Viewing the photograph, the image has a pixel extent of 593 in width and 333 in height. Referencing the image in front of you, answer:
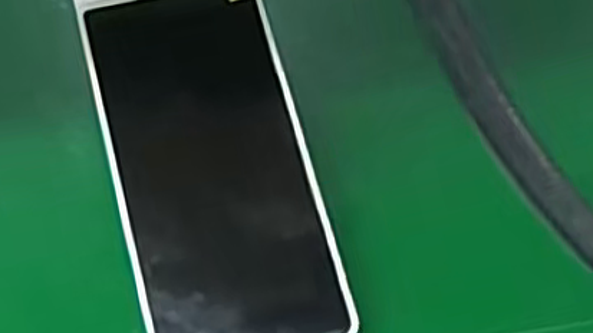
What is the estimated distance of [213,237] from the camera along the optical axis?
36.9 centimetres

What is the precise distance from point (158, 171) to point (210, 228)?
3.3cm

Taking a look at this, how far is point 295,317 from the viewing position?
362mm

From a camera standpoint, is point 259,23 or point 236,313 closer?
point 236,313

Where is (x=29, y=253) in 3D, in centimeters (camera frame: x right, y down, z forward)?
(-12.2, 4.0, 41.4)

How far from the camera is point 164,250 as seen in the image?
0.363 meters

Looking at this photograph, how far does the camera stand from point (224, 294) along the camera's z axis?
36.1 cm

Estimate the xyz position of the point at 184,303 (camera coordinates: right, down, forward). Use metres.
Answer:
(-0.044, 0.054, 0.357)

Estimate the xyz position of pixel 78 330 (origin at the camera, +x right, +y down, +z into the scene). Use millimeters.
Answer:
(-93, 70, 384)

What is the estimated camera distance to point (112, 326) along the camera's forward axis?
15.25 inches

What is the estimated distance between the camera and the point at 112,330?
386 mm

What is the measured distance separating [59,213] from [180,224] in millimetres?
90

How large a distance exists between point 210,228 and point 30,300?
0.091 metres

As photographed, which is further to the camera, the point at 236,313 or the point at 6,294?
the point at 6,294

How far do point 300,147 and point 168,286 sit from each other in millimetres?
80

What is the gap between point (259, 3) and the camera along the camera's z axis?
402 millimetres

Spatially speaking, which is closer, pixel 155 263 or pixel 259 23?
pixel 155 263

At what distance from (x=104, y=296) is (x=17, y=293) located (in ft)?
0.125

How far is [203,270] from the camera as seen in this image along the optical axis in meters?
0.363

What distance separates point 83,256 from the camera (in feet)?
1.355

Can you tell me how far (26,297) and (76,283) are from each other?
2.2 centimetres
